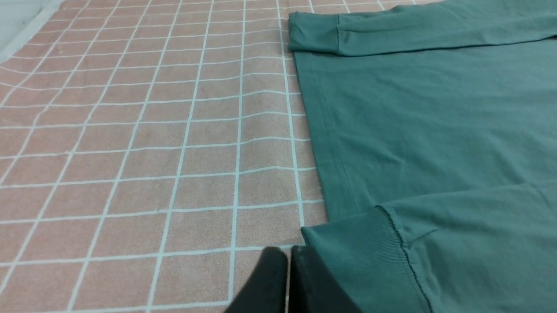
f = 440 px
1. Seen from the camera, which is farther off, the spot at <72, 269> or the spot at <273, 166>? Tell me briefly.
The spot at <273, 166> is more distant.
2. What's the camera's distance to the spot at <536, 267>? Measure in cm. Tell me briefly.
26.8cm from the camera.
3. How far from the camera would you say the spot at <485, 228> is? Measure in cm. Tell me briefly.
Roughly 29.3cm from the viewpoint.
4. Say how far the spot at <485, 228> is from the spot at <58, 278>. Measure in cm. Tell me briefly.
Looks like 28.1cm.
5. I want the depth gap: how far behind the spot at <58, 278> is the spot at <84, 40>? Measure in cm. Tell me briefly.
Approximately 29.4cm.
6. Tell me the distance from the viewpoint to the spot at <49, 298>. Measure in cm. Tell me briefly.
26.8cm.
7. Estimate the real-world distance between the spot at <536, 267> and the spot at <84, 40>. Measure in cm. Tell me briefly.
I get 55.4cm.
